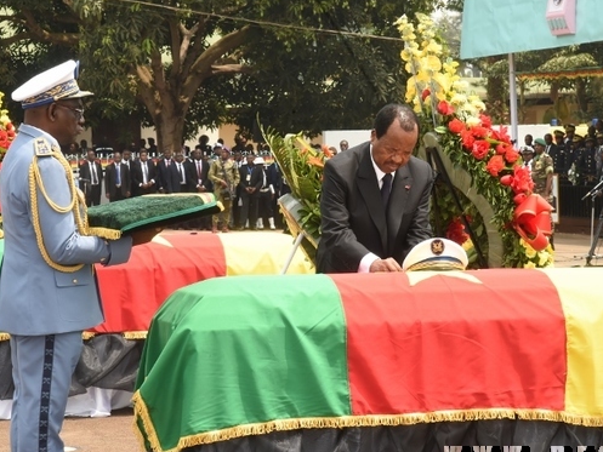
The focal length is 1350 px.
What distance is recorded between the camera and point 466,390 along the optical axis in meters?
5.66

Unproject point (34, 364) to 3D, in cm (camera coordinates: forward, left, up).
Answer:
(562, 111, -57)

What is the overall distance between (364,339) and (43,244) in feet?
4.53

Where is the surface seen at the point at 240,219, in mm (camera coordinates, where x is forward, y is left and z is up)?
(31544, 1413, 141)

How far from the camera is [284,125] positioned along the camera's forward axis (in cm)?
3782

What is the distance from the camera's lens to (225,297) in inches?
217

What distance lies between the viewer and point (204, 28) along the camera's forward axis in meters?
36.3

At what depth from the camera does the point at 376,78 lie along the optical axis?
115 ft

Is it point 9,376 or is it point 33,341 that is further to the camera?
point 9,376

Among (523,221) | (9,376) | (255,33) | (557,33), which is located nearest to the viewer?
(523,221)

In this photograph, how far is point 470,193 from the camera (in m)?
7.26

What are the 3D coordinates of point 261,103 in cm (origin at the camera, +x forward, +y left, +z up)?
(3860, 114, 349)

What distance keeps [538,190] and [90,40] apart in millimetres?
14106

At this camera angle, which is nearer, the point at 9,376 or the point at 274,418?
the point at 274,418

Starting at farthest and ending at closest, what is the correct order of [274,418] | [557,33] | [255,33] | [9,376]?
1. [255,33]
2. [557,33]
3. [9,376]
4. [274,418]

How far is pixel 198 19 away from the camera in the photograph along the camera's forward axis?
34.5 meters

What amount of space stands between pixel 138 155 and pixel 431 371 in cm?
2731

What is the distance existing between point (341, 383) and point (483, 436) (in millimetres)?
676

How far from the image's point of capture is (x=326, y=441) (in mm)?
5562

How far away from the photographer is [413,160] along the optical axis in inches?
264

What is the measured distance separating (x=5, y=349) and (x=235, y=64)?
2964 centimetres

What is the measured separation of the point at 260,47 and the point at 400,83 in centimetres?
384

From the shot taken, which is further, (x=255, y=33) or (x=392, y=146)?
(x=255, y=33)
